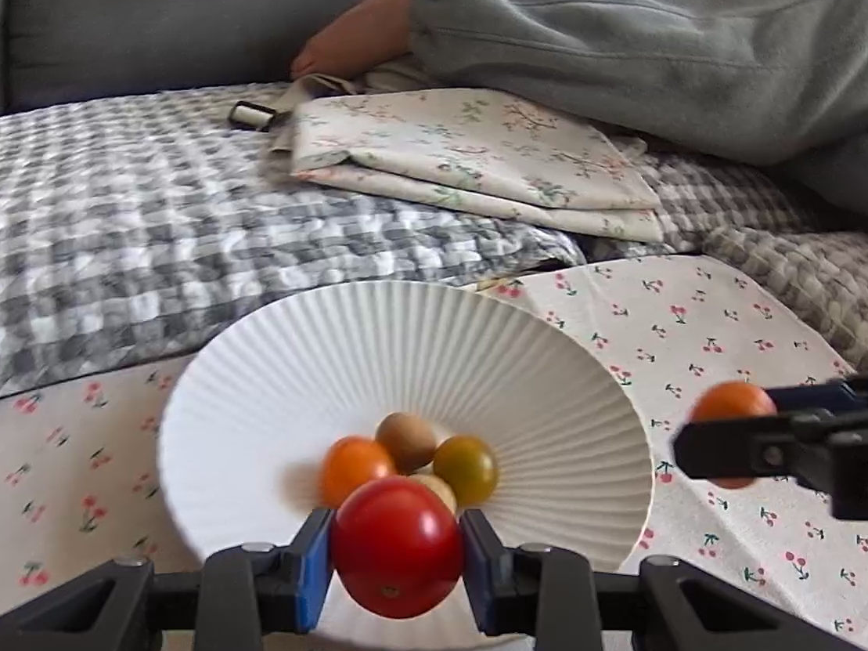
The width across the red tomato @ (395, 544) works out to 3.1 cm.
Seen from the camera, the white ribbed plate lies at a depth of 29.5 cm.
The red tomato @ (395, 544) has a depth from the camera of 13.1 cm.
